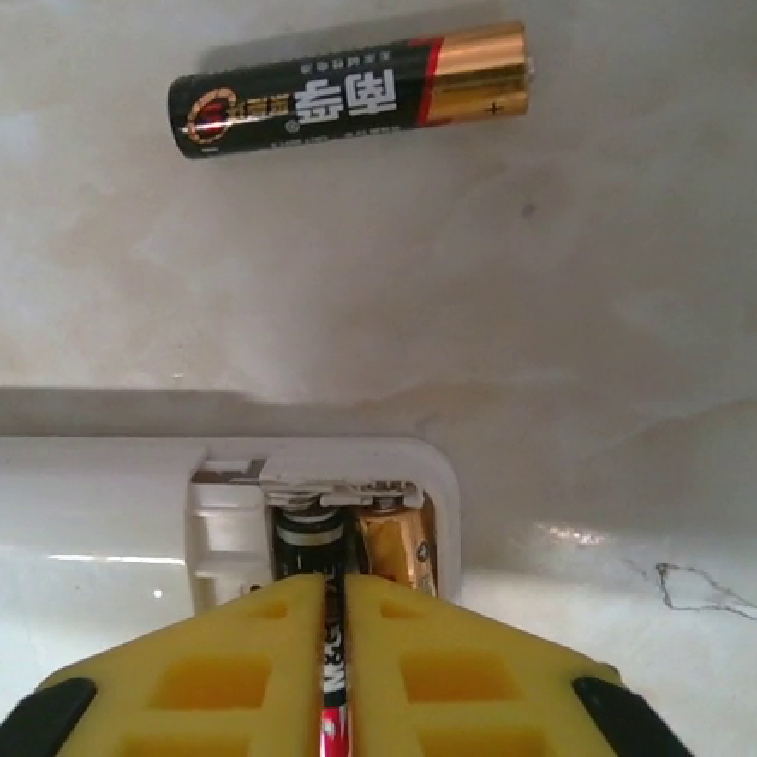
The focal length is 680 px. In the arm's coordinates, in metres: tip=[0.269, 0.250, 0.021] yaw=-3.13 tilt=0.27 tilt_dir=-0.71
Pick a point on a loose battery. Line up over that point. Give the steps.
Loose battery: at (351, 95)
Where the gripper would land: (353, 555)
Error right in the picture ≈ 0.002 m
Error up in the picture ≈ 0.067 m
Picture right, in the arm's axes = (cos(yaw), sin(yaw)) = (cos(-3.13), sin(-3.13)) = (-1.000, -0.012)
Picture up, in the arm's axes = (-sin(yaw), cos(yaw)) = (0.012, -1.000)
Move = error right × picture right + error up × picture up = 0.002 × (-1.000, -0.012) + 0.067 × (0.012, -1.000) = (-0.001, -0.067) m
New position = tip + move = (0.269, 0.250) + (-0.001, -0.067) = (0.268, 0.183) m
Distance to move = √((-0.001)² + (-0.067)²) = 0.067 m
Already lined up (within 0.02 m)? 0.067 ≥ 0.02, so no
